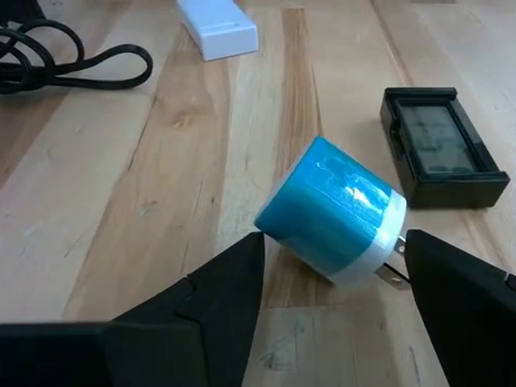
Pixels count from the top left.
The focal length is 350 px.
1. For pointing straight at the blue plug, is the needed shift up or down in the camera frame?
up
